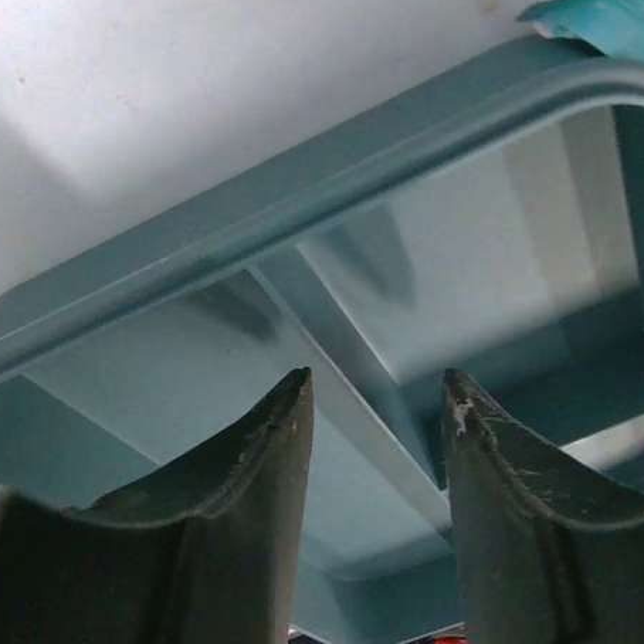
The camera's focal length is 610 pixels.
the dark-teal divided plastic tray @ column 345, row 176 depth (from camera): 9.5 centimetres.
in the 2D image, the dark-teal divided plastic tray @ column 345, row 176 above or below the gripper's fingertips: Above.
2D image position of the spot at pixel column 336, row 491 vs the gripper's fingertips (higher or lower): Lower.
